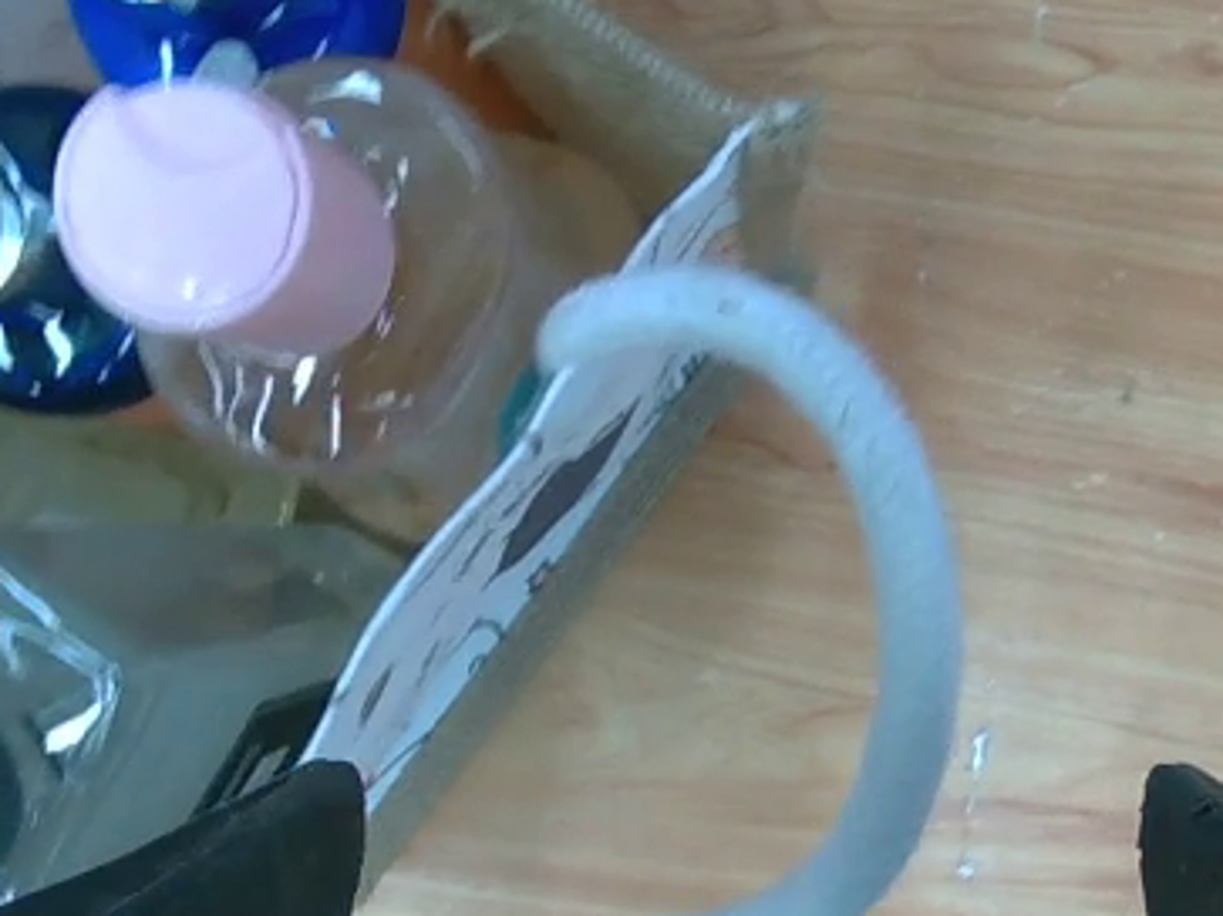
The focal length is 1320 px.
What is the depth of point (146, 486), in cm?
26.3
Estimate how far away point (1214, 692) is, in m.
0.355
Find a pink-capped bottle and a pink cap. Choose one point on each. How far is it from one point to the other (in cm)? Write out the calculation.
Pink-capped bottle: at (335, 264), depth ≈ 16.0 cm
Pink cap: at (210, 217), depth ≈ 14.9 cm
Offset across the image ≈ 1.1 cm
Depth offset = 16.0 - 14.9 = 1.1 cm
Total distance = sqrt(offset across the image^2 + depth offset^2) = sqrt(1.1^2 + 1.1^2) = 1.6 cm
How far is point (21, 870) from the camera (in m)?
0.199
